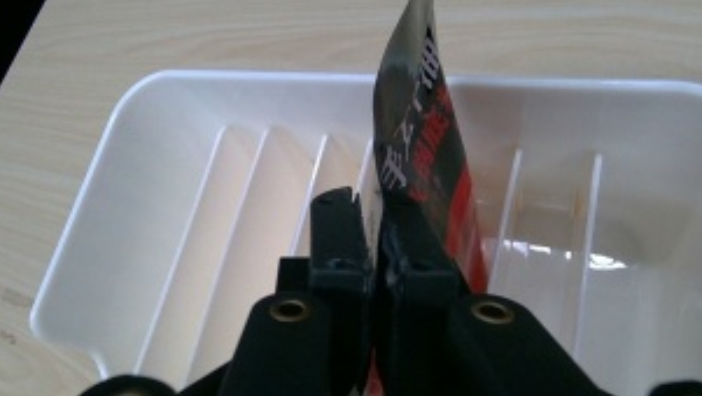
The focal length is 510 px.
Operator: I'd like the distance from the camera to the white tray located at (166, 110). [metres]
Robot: about 0.23 m
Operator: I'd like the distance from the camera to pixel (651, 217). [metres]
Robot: about 0.21 m
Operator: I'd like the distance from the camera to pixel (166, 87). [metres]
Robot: about 0.22 m
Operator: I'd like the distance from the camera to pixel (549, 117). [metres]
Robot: about 0.17 m
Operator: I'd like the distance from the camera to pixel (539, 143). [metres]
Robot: about 0.19 m
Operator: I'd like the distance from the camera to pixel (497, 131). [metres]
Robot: about 0.19 m
